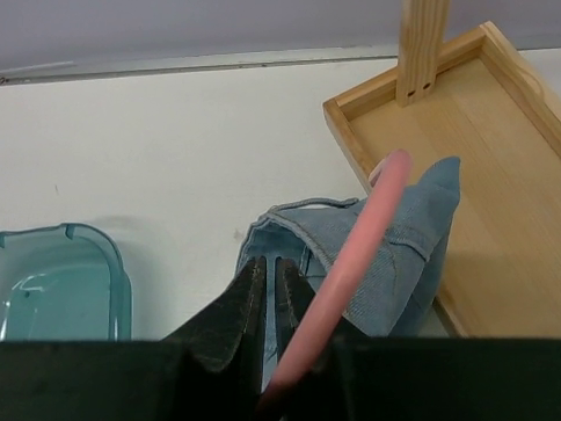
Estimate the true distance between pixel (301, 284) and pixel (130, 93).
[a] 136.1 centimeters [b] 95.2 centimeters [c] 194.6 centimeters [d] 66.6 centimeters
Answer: d
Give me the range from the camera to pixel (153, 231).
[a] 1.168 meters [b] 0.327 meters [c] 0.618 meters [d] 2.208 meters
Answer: c
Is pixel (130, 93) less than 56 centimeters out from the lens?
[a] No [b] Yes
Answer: a
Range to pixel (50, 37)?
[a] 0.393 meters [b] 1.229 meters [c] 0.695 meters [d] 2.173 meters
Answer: c
